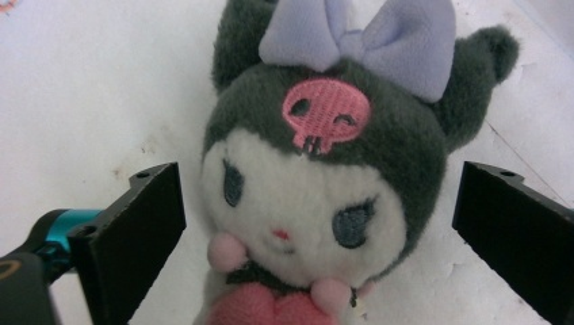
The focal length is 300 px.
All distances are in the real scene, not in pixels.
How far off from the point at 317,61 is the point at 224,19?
0.041m

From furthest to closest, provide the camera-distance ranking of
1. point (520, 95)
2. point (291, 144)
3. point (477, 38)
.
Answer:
point (520, 95), point (477, 38), point (291, 144)

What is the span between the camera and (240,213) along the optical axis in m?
0.066

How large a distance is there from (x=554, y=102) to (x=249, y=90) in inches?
4.31

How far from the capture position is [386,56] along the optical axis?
0.210 ft

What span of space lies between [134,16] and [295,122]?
0.104 m

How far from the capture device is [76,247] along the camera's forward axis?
0.181 ft

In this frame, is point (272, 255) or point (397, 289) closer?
point (272, 255)

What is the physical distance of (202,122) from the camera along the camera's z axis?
0.118m

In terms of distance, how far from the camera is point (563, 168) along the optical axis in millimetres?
103

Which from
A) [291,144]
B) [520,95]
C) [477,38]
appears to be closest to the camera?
[291,144]

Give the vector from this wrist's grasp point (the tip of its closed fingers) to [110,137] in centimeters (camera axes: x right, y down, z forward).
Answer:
(-8.2, -1.7, 1.0)

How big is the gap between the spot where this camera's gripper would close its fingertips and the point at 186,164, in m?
0.050

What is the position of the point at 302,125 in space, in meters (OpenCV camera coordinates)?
(0.003, -0.008, 0.061)

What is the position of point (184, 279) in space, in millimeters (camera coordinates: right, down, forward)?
(-41, 47, 117)

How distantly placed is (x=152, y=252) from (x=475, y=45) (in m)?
0.104

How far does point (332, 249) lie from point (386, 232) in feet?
0.039

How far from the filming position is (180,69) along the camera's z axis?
0.392 feet

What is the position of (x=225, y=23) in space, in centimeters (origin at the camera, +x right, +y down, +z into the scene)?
(-1.8, -4.1, 8.7)

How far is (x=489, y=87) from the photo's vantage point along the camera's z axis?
0.080 meters

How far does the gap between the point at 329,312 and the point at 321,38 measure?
6.0cm

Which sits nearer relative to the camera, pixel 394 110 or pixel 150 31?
pixel 394 110

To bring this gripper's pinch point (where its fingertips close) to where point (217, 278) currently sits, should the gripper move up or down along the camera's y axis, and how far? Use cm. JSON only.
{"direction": "down", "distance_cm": 2.2}

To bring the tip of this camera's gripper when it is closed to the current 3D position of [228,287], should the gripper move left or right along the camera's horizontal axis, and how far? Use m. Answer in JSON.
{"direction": "left", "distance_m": 0.023}

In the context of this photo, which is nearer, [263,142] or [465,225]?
[263,142]

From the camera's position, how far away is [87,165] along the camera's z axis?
12.3 centimetres

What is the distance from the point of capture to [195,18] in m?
0.119
